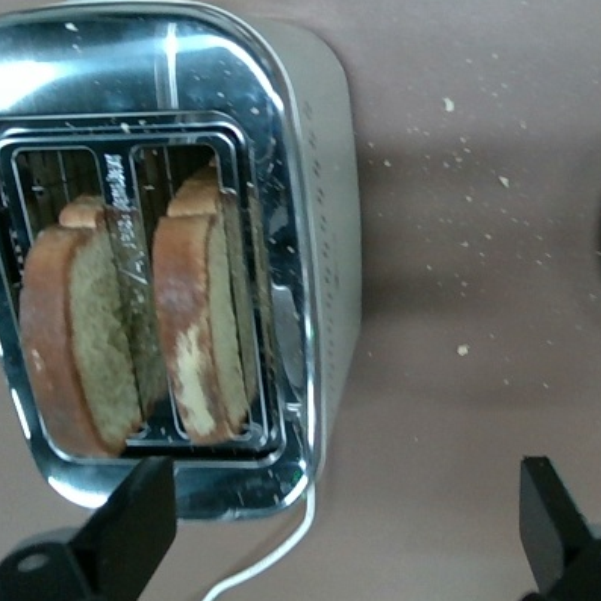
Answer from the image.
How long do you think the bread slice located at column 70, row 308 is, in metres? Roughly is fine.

Best guess, 0.09 m.

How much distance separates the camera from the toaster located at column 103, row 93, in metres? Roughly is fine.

Approximately 0.23 m.

